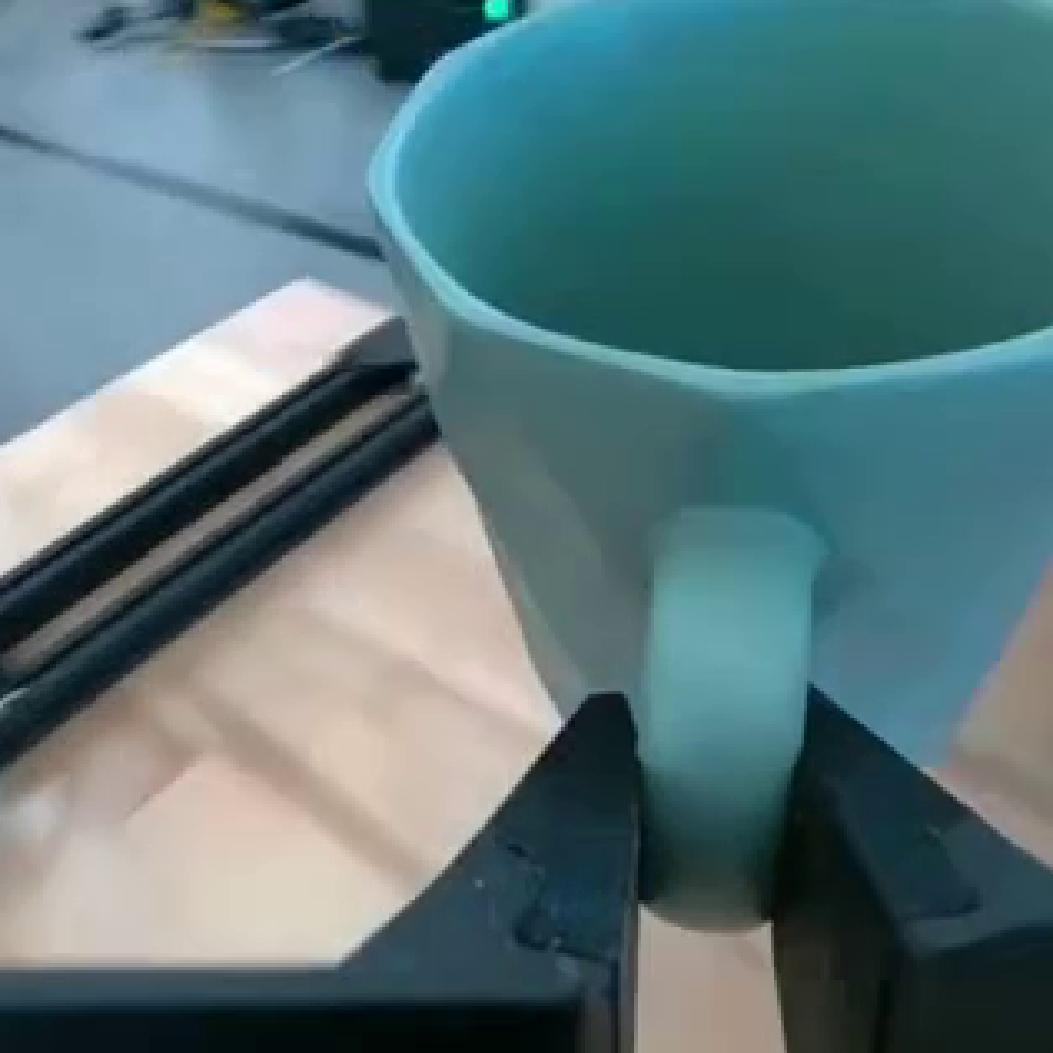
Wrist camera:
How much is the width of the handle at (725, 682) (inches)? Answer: It measures about 0.5in.
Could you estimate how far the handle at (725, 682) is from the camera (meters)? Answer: The camera is 0.089m from the handle at (725, 682).
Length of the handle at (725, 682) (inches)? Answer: Looks like 1.4in.
